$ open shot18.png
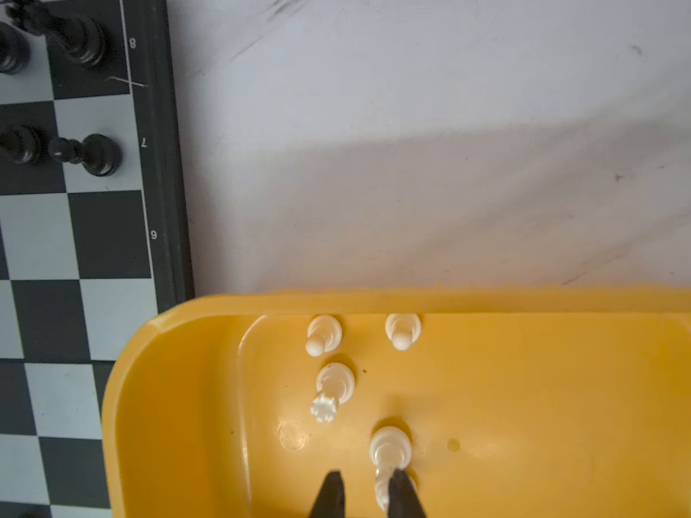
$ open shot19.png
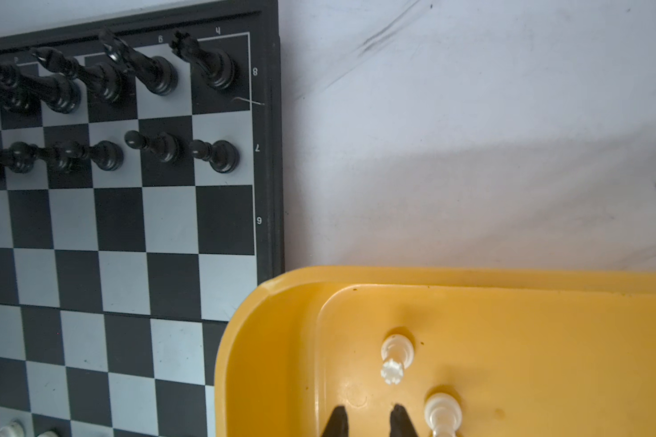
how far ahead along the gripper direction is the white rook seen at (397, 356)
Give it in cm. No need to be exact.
5 centimetres.

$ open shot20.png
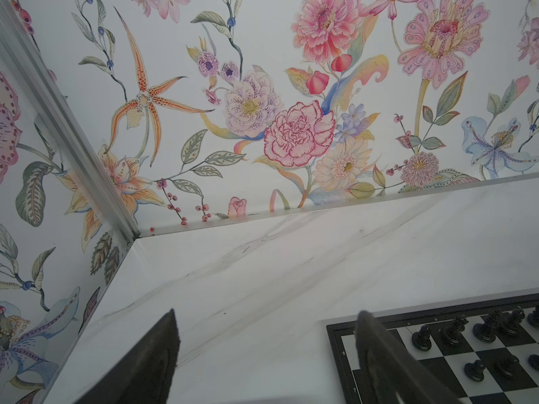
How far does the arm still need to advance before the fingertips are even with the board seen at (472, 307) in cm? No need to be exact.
14 centimetres.

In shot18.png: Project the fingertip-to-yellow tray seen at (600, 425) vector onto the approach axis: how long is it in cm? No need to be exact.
6 centimetres.

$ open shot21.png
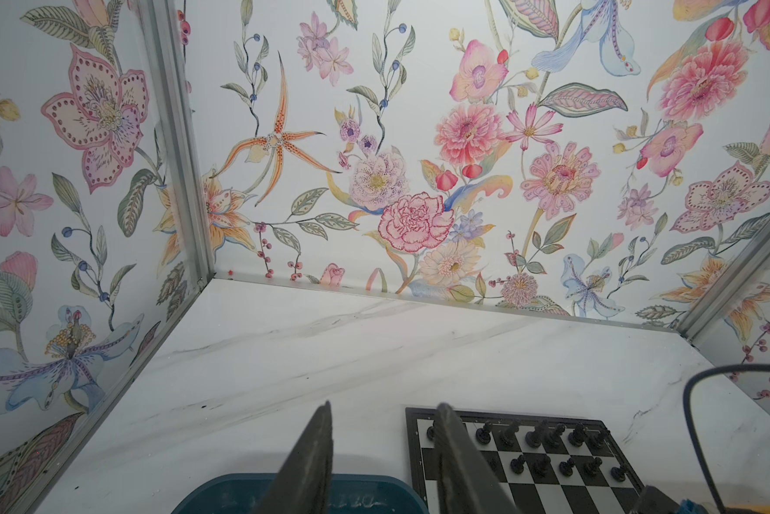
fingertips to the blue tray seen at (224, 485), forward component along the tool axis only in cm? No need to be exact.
10 centimetres.

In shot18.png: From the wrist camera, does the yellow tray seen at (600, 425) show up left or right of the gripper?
Right.

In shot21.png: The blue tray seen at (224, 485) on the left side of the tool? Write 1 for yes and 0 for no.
1

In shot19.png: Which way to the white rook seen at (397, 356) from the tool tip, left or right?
Right.

